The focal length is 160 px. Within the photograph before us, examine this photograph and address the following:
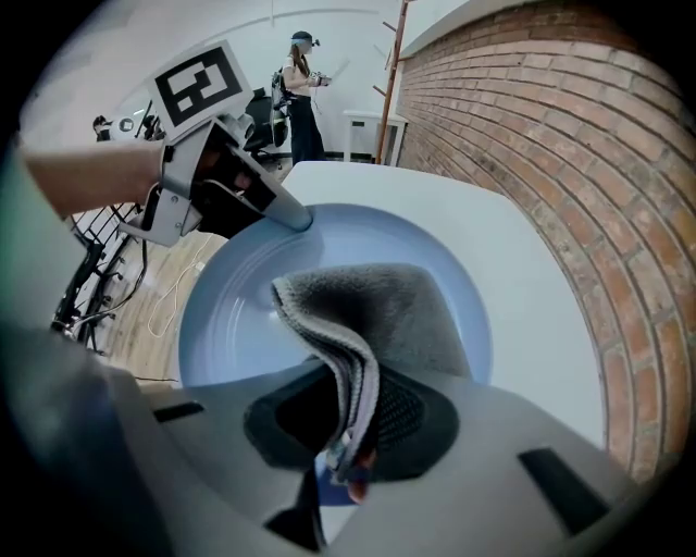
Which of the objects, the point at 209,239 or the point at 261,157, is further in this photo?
the point at 261,157

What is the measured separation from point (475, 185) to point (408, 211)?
0.523m

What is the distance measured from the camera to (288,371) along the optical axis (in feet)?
0.249

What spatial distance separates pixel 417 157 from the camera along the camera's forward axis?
1035mm

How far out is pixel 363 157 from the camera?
7.040ft

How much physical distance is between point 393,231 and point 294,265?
114mm

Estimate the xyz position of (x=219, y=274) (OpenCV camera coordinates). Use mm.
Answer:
(-127, -2, 129)

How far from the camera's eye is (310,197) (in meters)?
0.252

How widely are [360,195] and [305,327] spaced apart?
248 millimetres

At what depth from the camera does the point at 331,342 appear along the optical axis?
86 mm

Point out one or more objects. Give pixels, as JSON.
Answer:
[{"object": "grey cloth", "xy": [370, 317]}]

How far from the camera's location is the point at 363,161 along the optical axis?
2.142 metres

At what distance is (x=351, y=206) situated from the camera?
0.176m

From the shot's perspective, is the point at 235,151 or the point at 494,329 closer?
the point at 235,151

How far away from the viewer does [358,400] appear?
0.260 ft

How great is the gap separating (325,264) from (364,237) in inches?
2.08

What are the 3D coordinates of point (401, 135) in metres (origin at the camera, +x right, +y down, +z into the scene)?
(0.469, -1.378, 1.265)

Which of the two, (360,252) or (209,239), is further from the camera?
(209,239)
